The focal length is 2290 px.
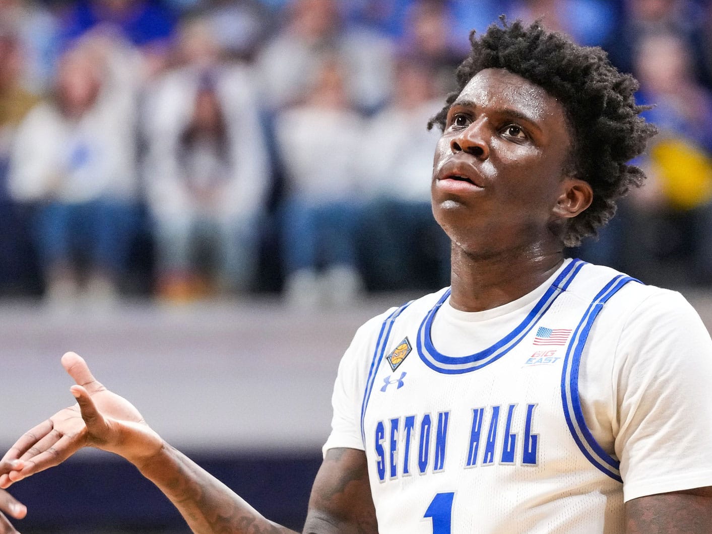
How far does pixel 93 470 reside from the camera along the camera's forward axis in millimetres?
14270

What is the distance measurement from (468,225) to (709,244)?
9769 millimetres

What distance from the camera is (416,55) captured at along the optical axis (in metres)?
16.8

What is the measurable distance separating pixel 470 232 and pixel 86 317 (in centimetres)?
974

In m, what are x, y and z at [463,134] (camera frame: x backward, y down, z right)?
(-6.25, -0.36, 0.29)

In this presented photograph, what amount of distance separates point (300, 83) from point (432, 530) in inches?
444

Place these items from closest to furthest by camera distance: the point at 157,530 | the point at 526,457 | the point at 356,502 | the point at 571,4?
the point at 526,457 < the point at 356,502 < the point at 157,530 < the point at 571,4

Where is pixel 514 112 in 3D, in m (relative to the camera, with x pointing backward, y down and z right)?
(-6.19, -0.42, 0.43)

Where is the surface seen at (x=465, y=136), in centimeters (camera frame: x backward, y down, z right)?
(-622, -35, 30)

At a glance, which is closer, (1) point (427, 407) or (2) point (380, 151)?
(1) point (427, 407)

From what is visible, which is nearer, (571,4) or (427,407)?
(427,407)

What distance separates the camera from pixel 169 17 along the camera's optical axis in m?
18.9

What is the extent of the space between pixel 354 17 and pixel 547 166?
12.2 metres

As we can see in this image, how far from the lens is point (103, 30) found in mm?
17952

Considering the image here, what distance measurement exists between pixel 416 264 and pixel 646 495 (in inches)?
413

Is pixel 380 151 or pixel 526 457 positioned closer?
pixel 526 457

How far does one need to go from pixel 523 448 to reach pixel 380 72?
39.1 ft

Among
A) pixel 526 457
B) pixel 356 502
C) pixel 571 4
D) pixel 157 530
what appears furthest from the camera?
pixel 571 4

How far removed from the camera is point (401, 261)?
15758 millimetres

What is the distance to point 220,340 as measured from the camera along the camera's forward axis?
15783mm

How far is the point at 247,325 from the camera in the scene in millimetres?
15724

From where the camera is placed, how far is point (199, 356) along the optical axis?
51.9 feet

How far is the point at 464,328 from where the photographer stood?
6268 mm
